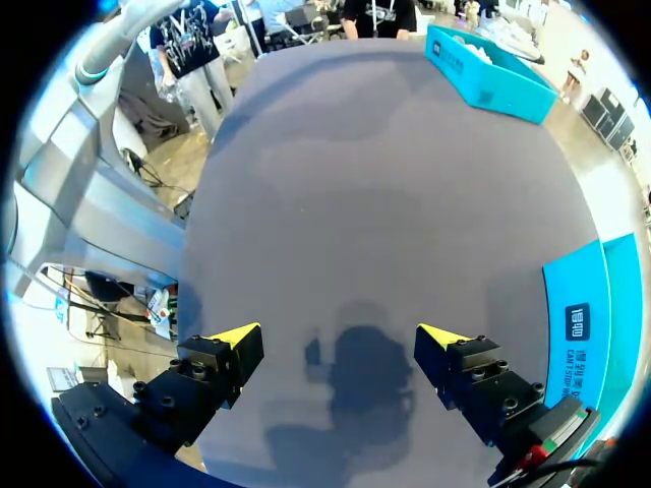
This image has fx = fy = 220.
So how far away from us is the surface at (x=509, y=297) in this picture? 24.1 centimeters
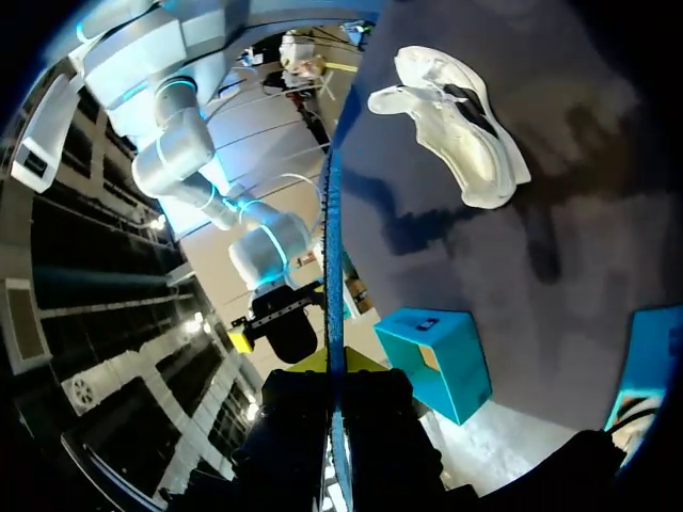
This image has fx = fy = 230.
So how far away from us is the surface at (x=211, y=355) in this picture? 591.9 centimeters
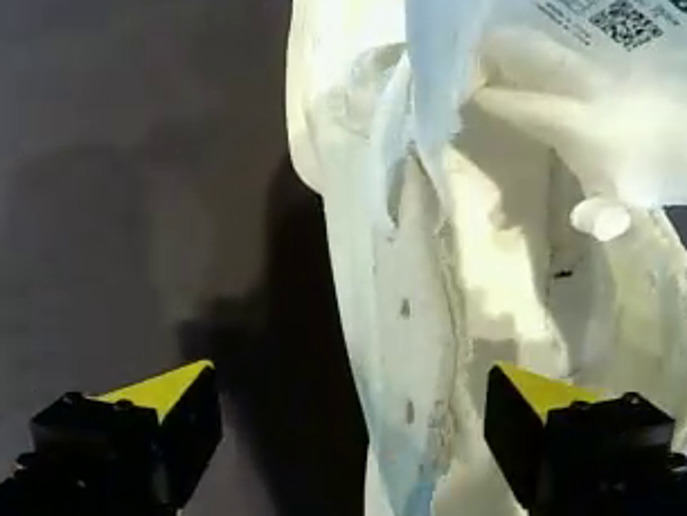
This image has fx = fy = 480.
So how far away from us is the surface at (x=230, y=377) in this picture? 18.3 centimeters
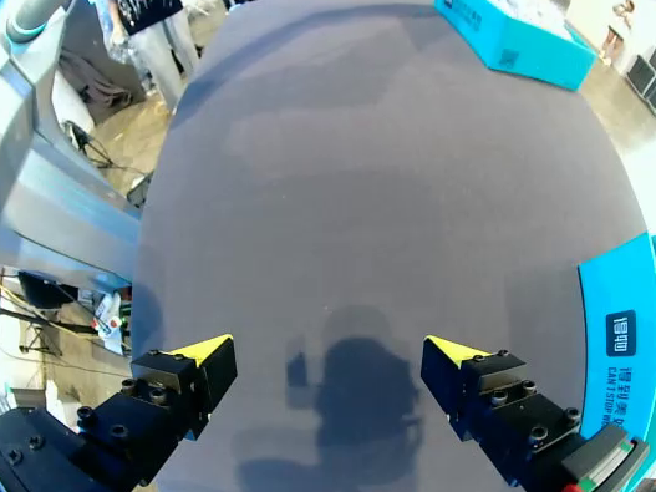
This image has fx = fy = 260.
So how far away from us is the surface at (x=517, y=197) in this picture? 28.2 centimeters
